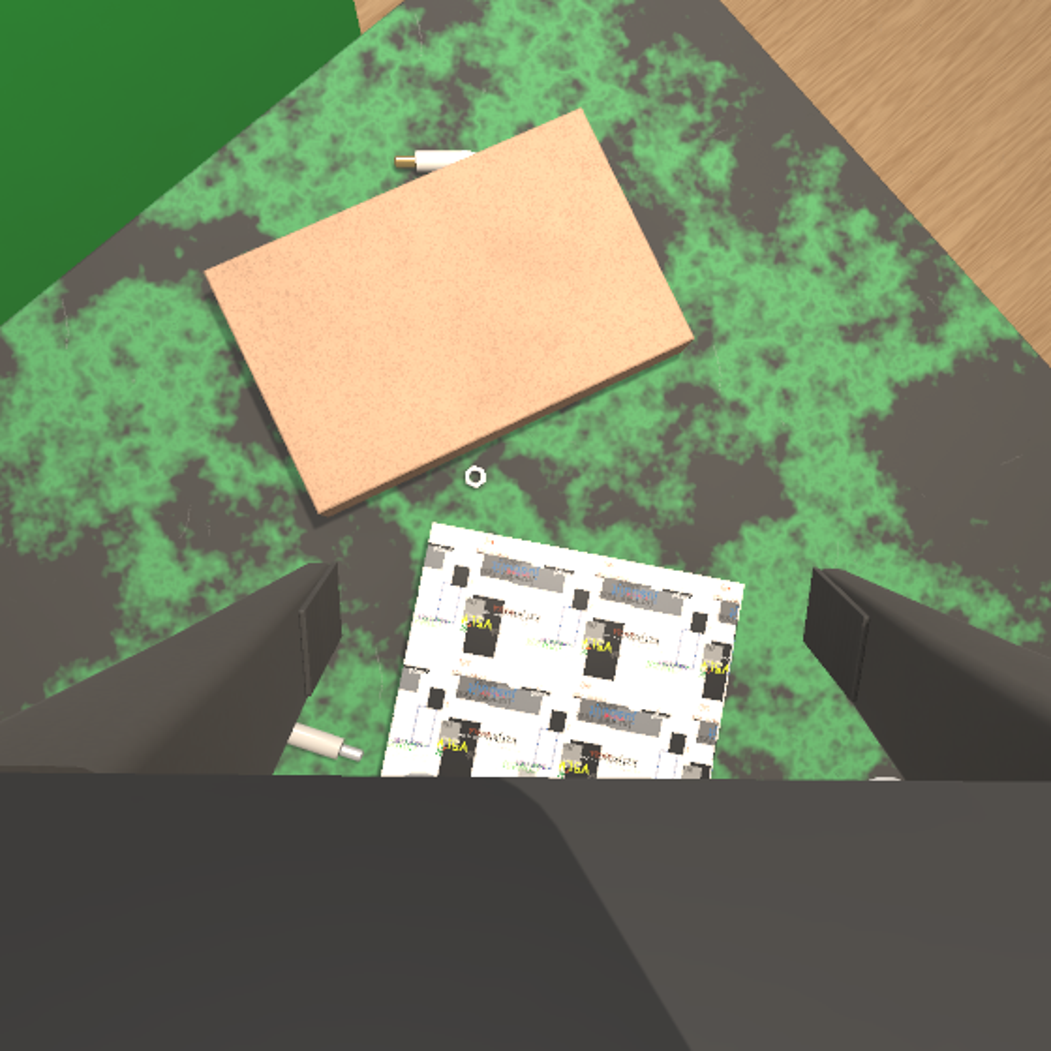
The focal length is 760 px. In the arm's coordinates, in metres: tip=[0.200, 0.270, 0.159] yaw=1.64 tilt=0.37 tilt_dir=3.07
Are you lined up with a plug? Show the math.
Plug: pixel (323, 744)
Going straight down, the gripper lands at: (515, 581)
Offset right in the image: about -0.090 m
Offset up in the image: about -0.078 m
Image right, in the arm's axes = (cos(yaw), sin(yaw)) = (cos(1.64), sin(1.64)) = (-0.069, 0.998)
Image up, in the arm's axes = (-sin(yaw), cos(yaw)) = (-0.998, -0.069)
Move = offset right * image right + offset up * image up = -0.090 * (-0.069, 0.998) + (-0.078) * (-0.998, -0.069) = (0.084, -0.084) m
Goal = tip + move = (0.200, 0.270) + (0.084, -0.084) = (0.284, 0.186) m
Length of the move = sqrt(0.084^2 + (-0.084)^2) = 0.119 m
Lined up (within 0.02 m)? 0.119 >= 0.02, so no
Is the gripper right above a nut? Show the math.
Nut: pixel (470, 472)
Going straight down, the gripper lands at: (515, 581)
Offset right in the image: about -0.022 m
Offset up in the image: about 0.053 m
Image right, in the arm's axes = (cos(yaw), sin(yaw)) = (cos(1.64), sin(1.64)) = (-0.069, 0.998)
Image up, in the arm's axes = (-sin(yaw), cos(yaw)) = (-0.998, -0.069)
Move = offset right * image right + offset up * image up = -0.022 * (-0.069, 0.998) + 0.053 * (-0.998, -0.069) = (-0.051, -0.026) m
Goal = tip + move = (0.200, 0.270) + (-0.051, -0.026) = (0.149, 0.244) m
Length of the move = sqrt((-0.051)^2 + (-0.026)^2) = 0.057 m
Lined up (within 0.02 m)? 0.057 >= 0.02, so no
